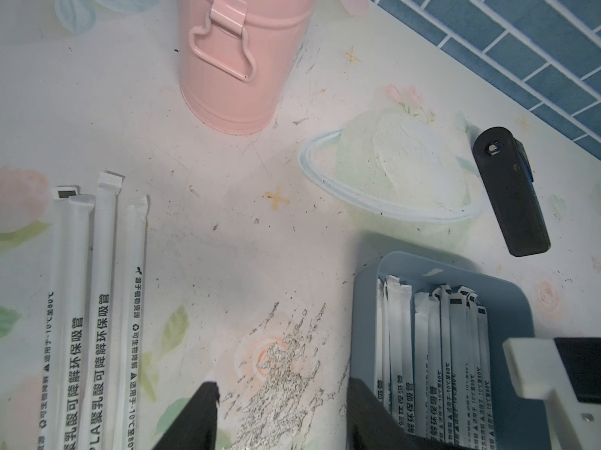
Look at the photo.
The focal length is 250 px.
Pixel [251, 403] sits 18.2 cm from the camera.
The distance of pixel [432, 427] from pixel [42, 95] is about 40.8 cm.
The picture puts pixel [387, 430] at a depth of 6.6 cm.
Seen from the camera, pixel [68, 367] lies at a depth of 14.5 cm.
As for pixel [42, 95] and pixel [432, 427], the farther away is pixel [432, 427].
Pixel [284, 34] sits 16.6 cm from the camera.
